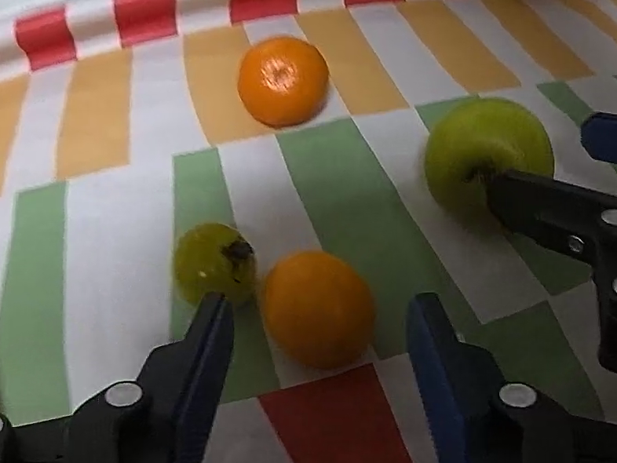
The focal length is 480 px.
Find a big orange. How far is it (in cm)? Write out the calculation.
Position in the image: (318, 308)
Opposite edges: (274, 266), (363, 354)
Size in the image = sqrt((363 - 274)**2 + (354 - 266)**2) = 125 px
Real size ~ 3.7 cm
Distance from the camera = focal length * real size / size in the image = 480 * 3.7 / 125 = 14.2 cm
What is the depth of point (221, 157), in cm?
21.0
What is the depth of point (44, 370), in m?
0.138
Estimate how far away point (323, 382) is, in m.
0.141
